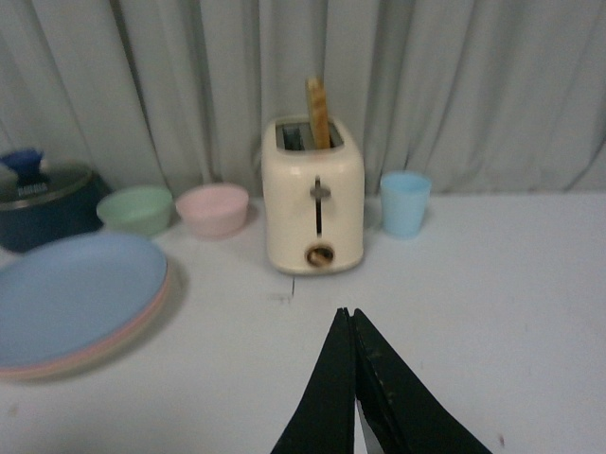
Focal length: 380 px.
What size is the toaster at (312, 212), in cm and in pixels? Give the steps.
Actual span ≈ 18.7 cm
Opposite edges: (312, 137), (312, 273)
Apparent span = 273 - 137 = 136 px
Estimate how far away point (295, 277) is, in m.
0.510
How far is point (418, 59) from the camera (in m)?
0.540
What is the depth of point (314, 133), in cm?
50.0
